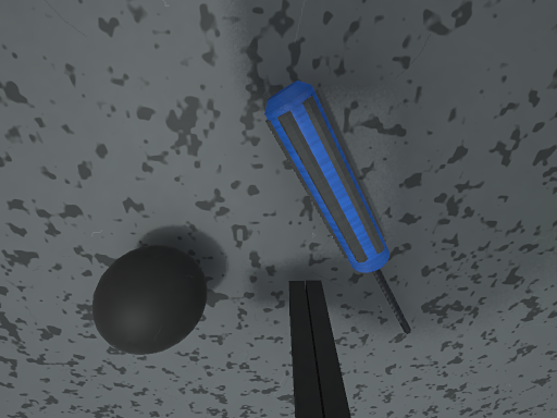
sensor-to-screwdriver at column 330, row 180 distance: 84 mm
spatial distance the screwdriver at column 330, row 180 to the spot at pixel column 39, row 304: 152 mm
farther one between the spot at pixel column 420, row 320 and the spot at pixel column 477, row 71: the spot at pixel column 420, row 320
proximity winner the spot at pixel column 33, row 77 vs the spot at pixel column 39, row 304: the spot at pixel column 33, row 77
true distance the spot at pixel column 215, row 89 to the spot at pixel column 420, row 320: 153 mm
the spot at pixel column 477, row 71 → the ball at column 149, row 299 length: 132 mm
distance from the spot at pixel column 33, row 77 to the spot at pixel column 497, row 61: 151 mm
